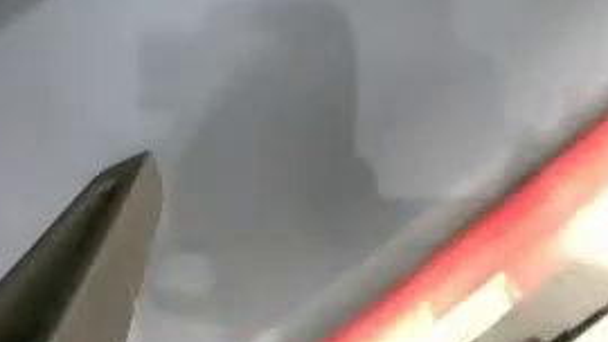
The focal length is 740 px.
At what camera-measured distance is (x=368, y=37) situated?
24.8 centimetres

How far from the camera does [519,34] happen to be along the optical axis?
24.2cm

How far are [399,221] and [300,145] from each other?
0.133 ft

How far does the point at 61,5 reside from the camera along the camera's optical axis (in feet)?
0.862

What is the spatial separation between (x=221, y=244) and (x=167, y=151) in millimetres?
35

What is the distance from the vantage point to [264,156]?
0.241 meters

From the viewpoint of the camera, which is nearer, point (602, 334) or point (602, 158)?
point (602, 158)

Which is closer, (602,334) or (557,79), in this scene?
(557,79)

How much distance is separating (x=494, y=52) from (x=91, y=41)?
0.134 m

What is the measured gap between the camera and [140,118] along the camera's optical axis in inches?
9.82

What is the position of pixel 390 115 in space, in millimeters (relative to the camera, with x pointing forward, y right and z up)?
(240, 29, 18)

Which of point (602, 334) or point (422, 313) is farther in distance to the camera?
point (602, 334)

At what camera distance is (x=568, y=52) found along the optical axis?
23.9 centimetres

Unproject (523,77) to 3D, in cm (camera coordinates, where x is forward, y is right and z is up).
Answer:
(23.8, 7.3, 3.1)

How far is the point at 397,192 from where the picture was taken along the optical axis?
233mm

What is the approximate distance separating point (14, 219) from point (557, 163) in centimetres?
17.5

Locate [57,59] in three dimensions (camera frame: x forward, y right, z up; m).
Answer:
(0.258, -0.080, 0.036)

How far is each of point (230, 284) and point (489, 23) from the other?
0.395 feet

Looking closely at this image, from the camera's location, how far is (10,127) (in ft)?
0.832

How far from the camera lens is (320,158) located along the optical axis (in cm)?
23.9

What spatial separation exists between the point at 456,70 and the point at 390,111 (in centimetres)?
2.6
